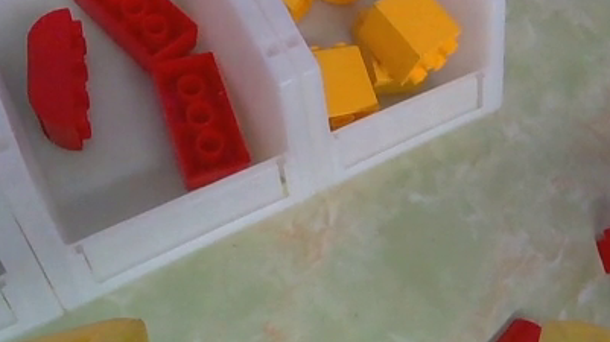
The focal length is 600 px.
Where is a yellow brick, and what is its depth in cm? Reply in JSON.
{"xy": [408, 31], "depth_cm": 30.7}
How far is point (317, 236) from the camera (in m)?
0.312
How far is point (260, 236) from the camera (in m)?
0.305
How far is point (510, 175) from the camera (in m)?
0.354
